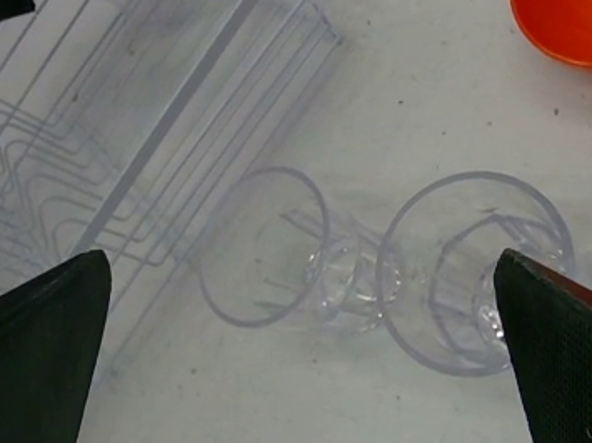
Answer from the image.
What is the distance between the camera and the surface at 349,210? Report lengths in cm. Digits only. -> 41.2
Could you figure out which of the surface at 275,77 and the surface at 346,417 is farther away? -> surface at 275,77
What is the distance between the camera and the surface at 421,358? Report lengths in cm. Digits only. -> 34.2
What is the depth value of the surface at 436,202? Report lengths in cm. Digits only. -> 37.7
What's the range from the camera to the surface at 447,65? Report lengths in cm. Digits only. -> 39.9
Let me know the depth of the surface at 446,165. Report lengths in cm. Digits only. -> 38.0
